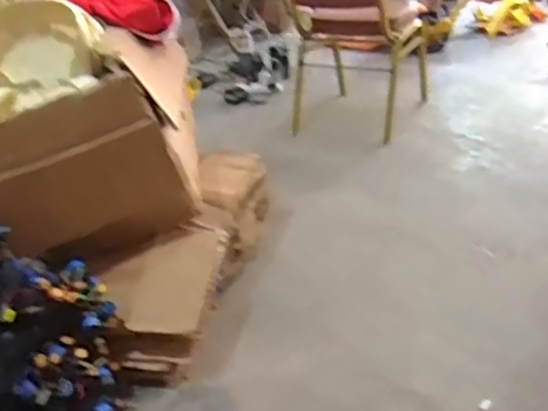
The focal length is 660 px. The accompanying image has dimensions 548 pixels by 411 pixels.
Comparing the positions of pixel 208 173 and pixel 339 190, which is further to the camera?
pixel 339 190

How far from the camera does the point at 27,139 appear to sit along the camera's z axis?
1.38 meters

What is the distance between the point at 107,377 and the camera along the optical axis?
55.78 inches

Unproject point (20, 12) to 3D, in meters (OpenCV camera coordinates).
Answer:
(-0.502, -0.391, 1.380)

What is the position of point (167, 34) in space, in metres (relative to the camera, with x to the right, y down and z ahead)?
(-0.255, -0.423, 1.649)

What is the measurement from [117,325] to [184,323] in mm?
141

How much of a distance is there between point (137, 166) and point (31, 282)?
0.33 m

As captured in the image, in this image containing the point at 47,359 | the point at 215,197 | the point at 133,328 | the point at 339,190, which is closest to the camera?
the point at 47,359

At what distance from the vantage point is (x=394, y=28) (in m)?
2.35

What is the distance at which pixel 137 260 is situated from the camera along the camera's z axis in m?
1.53

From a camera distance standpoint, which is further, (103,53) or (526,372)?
(103,53)

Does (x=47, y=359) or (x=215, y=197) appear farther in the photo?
(x=215, y=197)

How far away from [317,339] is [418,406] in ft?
1.29

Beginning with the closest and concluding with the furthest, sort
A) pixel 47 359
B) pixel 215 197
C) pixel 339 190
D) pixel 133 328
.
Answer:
pixel 47 359 → pixel 133 328 → pixel 215 197 → pixel 339 190

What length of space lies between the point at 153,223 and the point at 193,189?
0.411 feet

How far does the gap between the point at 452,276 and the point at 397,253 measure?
0.17 metres

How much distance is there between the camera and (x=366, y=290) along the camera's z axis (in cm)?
175.9

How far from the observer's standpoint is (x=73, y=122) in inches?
54.82

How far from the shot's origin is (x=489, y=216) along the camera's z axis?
200.0cm

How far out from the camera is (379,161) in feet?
7.99

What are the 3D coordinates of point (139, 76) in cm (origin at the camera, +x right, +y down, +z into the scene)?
(-28.1, -27.7, 144.1)

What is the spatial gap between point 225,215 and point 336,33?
1.07 m

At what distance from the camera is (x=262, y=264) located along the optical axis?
1877 millimetres
